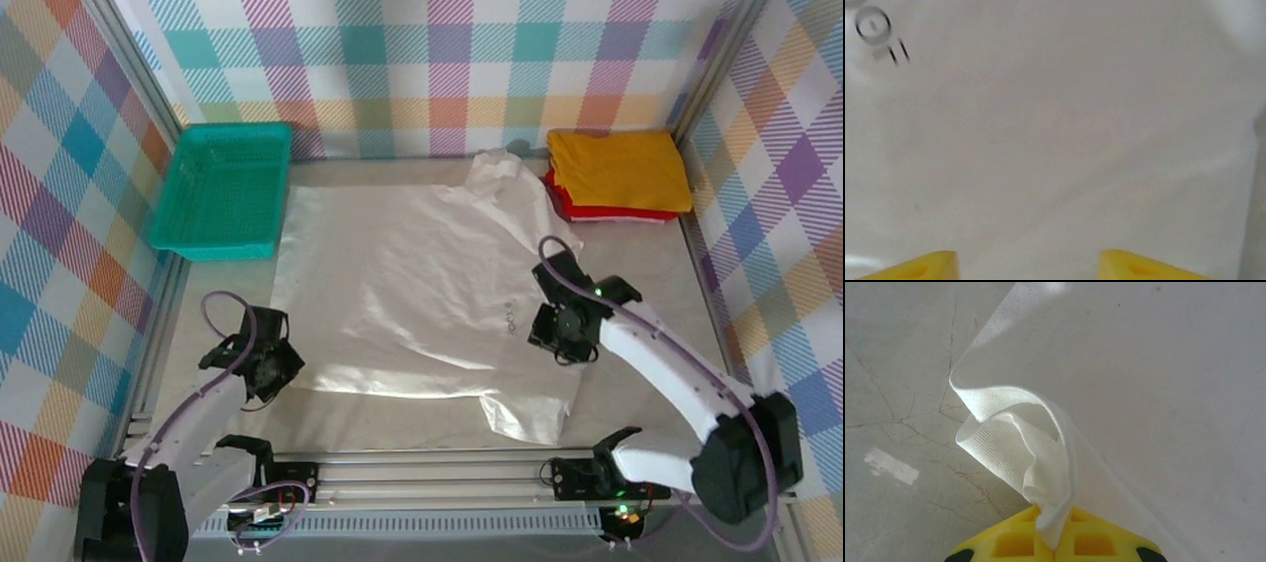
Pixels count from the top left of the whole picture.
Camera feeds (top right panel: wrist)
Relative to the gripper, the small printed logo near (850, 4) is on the left.
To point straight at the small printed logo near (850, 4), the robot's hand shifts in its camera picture up.
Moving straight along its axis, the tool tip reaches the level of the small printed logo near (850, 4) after 11.5 cm.
